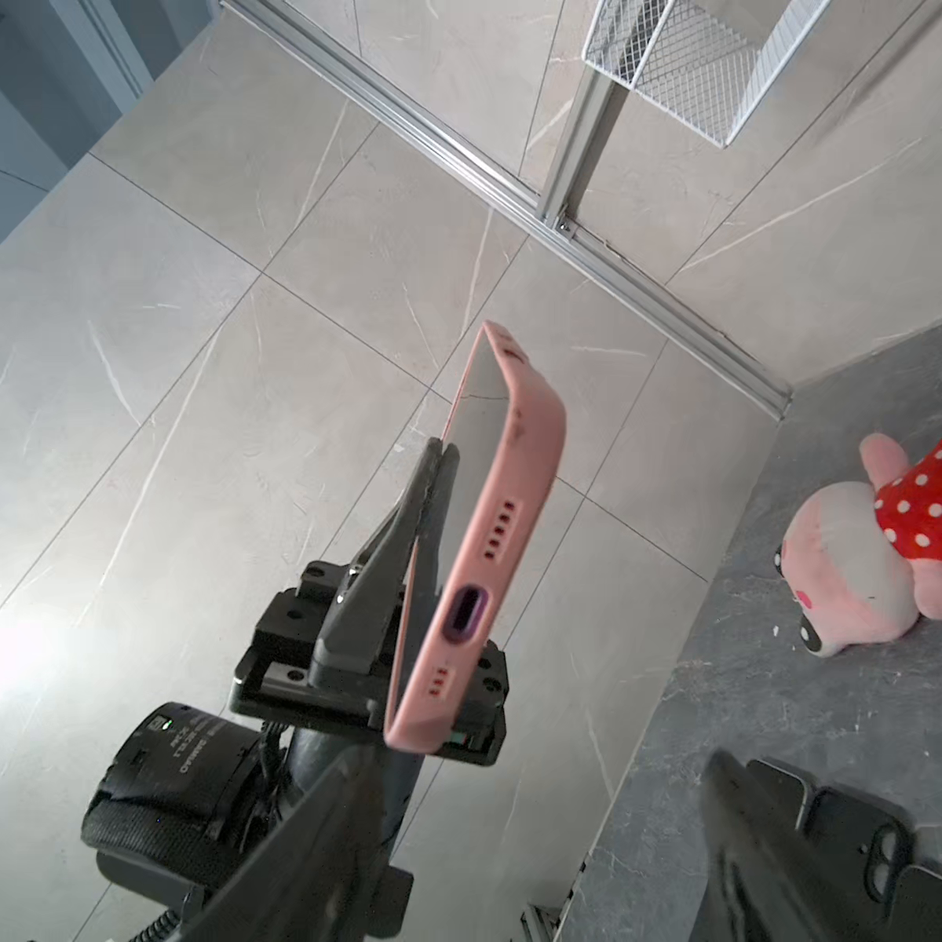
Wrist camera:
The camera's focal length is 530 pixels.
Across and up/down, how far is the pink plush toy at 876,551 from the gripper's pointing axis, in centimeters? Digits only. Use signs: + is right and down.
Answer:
(22.9, 12.1)
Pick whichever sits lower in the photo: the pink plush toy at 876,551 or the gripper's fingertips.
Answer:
the gripper's fingertips
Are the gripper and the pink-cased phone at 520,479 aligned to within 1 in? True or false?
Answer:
false
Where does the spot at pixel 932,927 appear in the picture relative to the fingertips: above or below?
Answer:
below
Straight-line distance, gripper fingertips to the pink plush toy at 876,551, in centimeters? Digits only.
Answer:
35.5
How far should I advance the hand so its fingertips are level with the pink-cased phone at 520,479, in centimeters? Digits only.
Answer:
1.4
